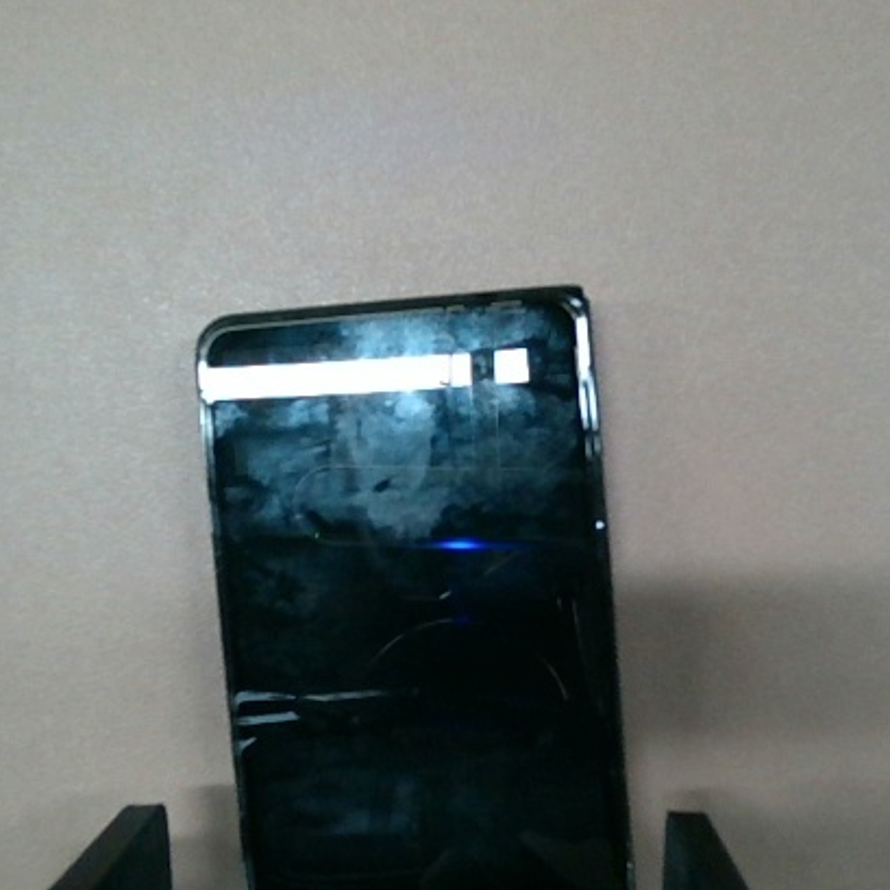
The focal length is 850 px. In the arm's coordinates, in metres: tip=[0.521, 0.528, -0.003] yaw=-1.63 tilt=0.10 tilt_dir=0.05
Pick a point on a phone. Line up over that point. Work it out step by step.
Phone: at (412, 656)
Spot straight below the gripper: (424, 832)
Error right in the image ≈ 0.000 m
Error up in the image ≈ 0.037 m
Image right, in the arm's axes = (cos(yaw), sin(yaw)) = (cos(-1.63), sin(-1.63)) = (-0.059, -0.998)
Image up, in the arm's axes = (-sin(yaw), cos(yaw)) = (0.998, -0.059)
Move = error right × image right + error up × image up = 0.000 × (-0.059, -0.998) + 0.037 × (0.998, -0.059) = (0.037, -0.002) m
Target = tip + move = (0.521, 0.528) + (0.037, -0.002) = (0.558, 0.526) m
Length of the move = √(0.037² + (-0.002)²) = 0.037 m
Lined up before the move (within 0.02 m)? 0.037 ≥ 0.02, so no
